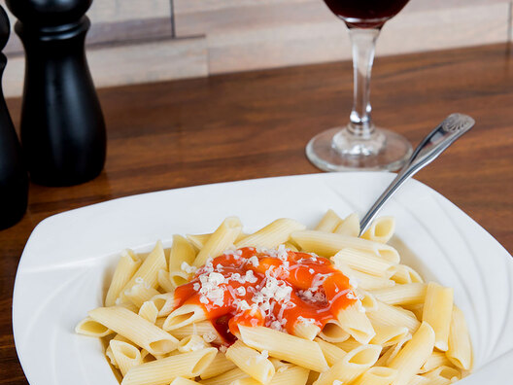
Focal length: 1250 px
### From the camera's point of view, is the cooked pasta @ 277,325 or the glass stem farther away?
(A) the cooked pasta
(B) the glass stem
B

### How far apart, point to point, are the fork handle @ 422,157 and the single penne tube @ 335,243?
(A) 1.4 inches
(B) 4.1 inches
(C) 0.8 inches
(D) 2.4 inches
B

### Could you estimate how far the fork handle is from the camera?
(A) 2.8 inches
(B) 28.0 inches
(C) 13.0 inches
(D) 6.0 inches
B

